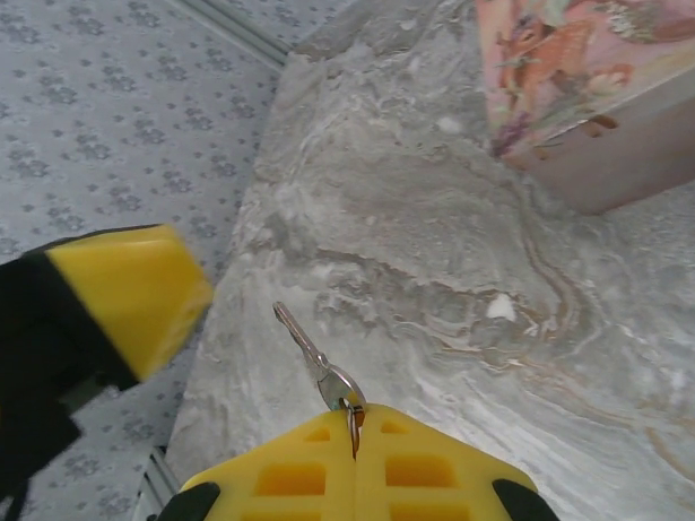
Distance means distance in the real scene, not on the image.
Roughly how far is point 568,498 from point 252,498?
22.7 centimetres

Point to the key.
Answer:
(306, 346)

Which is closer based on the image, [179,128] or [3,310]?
[3,310]

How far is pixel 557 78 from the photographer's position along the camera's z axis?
206 millimetres

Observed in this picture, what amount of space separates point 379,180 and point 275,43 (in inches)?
19.87

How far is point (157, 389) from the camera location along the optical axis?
724 mm

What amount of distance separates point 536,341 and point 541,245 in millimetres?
62

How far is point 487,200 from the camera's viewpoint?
0.33m

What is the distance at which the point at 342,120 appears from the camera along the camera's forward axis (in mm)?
546

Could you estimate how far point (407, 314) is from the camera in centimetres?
35.7

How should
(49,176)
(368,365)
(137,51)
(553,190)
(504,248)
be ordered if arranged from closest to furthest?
(553,190)
(504,248)
(368,365)
(49,176)
(137,51)

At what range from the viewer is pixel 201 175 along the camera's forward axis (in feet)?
2.50

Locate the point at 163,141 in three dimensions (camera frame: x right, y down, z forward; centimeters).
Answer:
(-30.2, -19.5, 72.3)

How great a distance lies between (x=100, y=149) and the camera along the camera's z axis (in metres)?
0.67

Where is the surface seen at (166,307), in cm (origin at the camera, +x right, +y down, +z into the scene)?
(-6.0, 1.6, 14.7)

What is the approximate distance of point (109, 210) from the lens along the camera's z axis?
0.68 metres

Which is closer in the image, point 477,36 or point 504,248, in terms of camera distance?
point 504,248

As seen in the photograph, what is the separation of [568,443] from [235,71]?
78.2 cm
